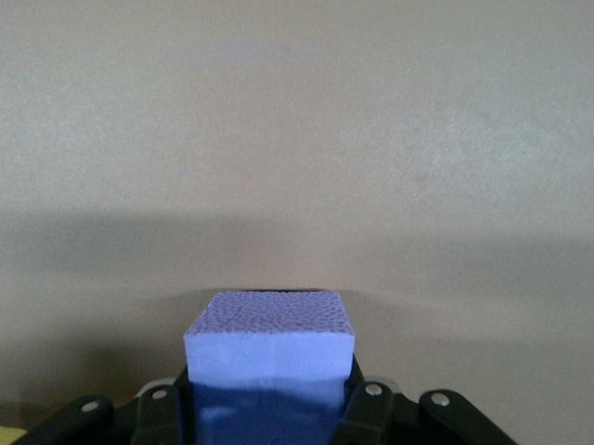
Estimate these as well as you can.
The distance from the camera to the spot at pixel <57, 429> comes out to 0.09 m.
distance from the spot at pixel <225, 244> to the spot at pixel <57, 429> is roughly 0.10 m
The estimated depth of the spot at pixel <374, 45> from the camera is 0.18 m.
